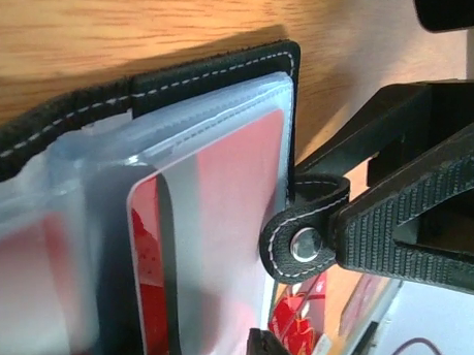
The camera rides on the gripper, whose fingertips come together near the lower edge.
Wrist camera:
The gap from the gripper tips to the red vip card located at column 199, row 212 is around 3.6cm.
